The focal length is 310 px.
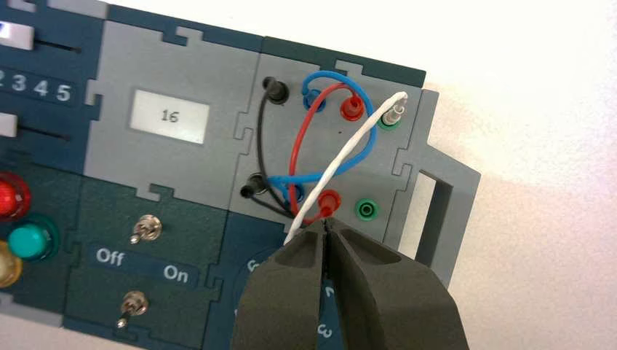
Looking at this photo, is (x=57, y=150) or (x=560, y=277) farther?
(x=560, y=277)

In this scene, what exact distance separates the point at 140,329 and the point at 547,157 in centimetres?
35.5

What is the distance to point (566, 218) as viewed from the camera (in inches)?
10.82

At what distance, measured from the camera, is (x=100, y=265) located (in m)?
0.212

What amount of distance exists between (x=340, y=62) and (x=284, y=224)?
108 mm

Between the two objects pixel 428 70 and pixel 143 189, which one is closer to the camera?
pixel 143 189

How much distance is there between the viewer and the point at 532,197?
0.902ft

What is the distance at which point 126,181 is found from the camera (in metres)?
0.205

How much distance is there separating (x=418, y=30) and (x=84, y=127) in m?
0.268

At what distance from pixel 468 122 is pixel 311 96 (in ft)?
0.537

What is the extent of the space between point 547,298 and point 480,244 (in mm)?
81

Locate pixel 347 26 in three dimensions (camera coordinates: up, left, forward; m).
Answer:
(0.128, -0.035, 0.268)

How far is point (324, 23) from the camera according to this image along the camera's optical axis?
269 mm

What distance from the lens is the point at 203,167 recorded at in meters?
0.201

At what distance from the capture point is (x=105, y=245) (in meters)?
0.210

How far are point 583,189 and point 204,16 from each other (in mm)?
370

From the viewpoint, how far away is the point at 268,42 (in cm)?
19.0

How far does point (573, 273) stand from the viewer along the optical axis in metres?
0.280

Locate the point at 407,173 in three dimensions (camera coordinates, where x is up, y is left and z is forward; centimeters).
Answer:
(0.0, -6.3, 19.3)

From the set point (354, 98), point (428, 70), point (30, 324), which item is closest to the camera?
point (354, 98)

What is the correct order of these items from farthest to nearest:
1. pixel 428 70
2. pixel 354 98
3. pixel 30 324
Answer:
pixel 30 324 > pixel 428 70 > pixel 354 98

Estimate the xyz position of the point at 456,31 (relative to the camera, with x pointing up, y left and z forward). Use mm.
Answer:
(121, -128, 263)

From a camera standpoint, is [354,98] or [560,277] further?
[560,277]
